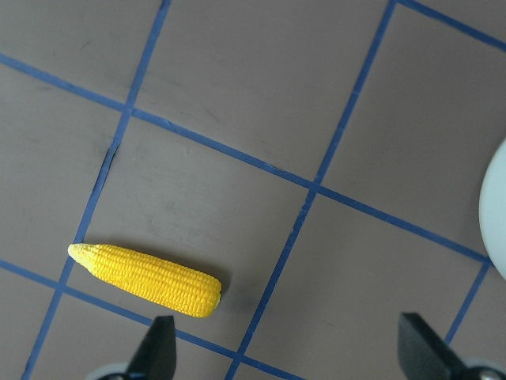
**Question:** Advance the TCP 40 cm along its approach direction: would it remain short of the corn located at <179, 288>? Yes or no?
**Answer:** no

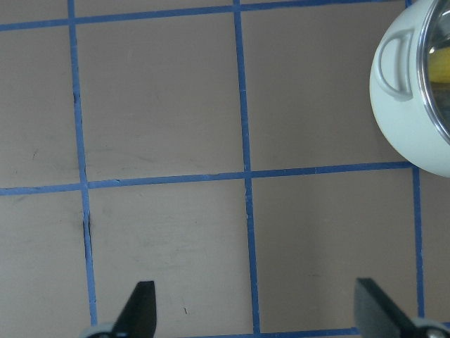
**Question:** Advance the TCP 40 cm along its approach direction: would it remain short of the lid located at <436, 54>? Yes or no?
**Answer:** no

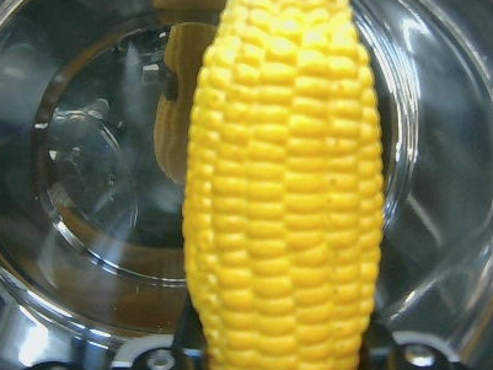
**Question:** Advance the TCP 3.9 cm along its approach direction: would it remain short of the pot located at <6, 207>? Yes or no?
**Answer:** yes

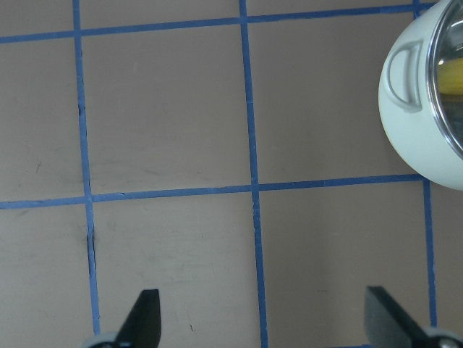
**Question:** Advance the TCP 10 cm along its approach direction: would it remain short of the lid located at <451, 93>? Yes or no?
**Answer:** yes

